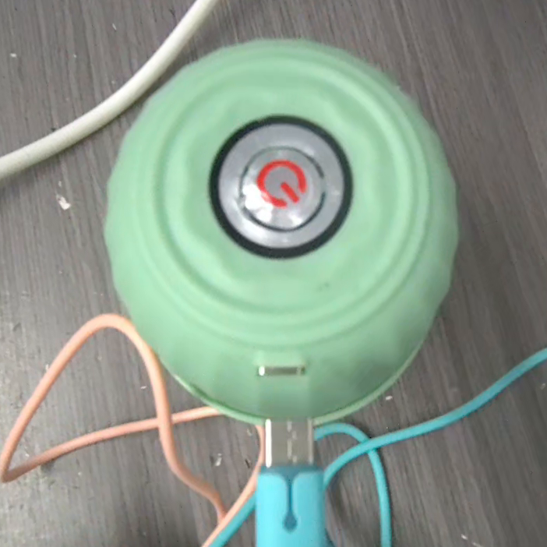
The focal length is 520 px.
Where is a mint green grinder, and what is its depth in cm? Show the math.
Position in the image: (283, 202)
Edges: (196, 395), (362, 63)
Span in the image = sqrt((362 - 196)^2 + (395 - 63)^2) = 371 px
Physical span: about 7.3 cm
Distance from the camera = focal length * physical span / span in the image = 520 * 7.3 / 371 = 10.2 cm
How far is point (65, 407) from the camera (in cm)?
20.3
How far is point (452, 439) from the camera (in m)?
0.204
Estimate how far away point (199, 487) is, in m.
0.193
